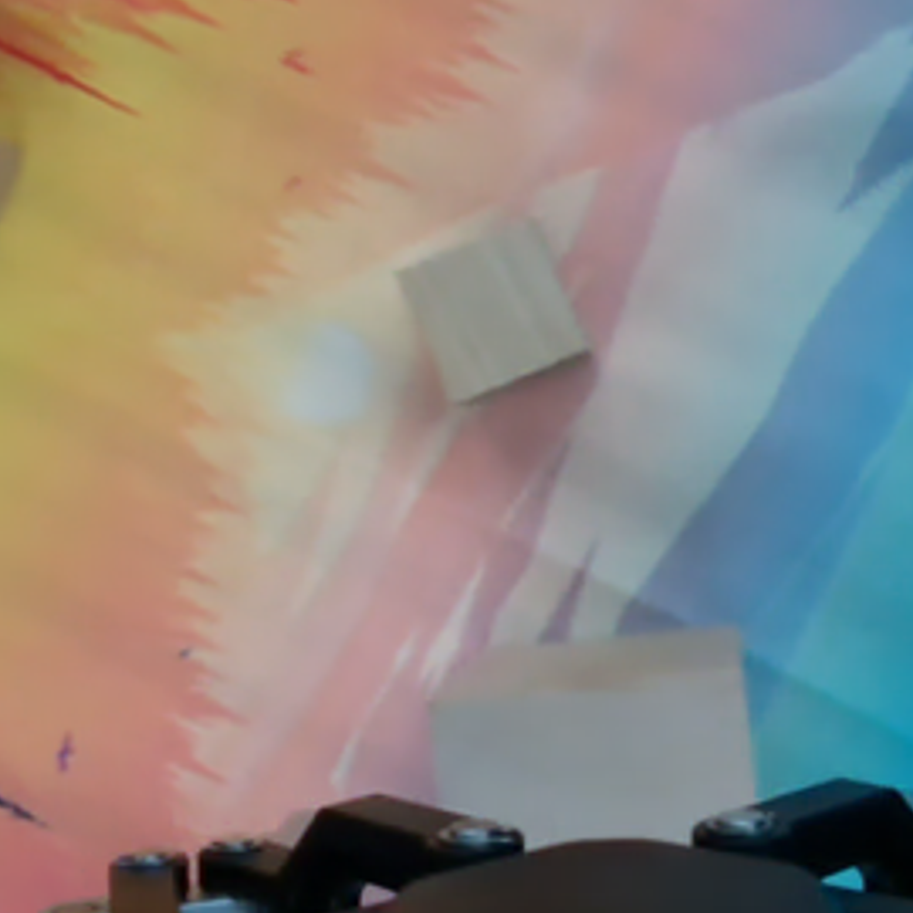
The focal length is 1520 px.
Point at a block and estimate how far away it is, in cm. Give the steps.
Position in the image: (593, 745)
Endpoints: (434, 757), (747, 730)
Size in the image = √((747 - 434)² + (757 - 730)²) = 314 px
True size ≈ 5.7 cm
Distance = focal length × true size / size in the image = 1520 × 5.7 / 314 = 27.6 cm
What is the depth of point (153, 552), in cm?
34.4
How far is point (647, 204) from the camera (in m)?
0.338
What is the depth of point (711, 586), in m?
0.337
